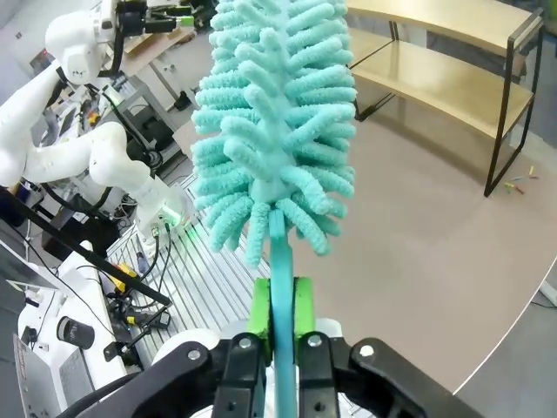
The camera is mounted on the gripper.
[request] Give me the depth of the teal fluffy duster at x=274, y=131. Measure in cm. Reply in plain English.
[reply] The camera is 11.8 cm from the teal fluffy duster at x=274, y=131.
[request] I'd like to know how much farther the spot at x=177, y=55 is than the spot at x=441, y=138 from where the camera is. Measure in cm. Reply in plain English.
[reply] 334.6 cm, approximately.
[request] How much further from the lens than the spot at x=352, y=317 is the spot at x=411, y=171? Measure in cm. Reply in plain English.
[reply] About 11.6 cm further away.
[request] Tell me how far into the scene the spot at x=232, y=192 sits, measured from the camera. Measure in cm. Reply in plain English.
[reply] That's 12.7 cm.
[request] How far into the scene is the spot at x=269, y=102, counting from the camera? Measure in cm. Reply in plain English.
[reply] It's roughly 11.4 cm from the lens.
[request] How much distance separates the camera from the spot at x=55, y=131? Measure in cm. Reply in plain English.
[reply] About 227.2 cm from the camera.
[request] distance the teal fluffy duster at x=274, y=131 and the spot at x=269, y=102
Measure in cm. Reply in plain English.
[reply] About 1.1 cm, straight-line.
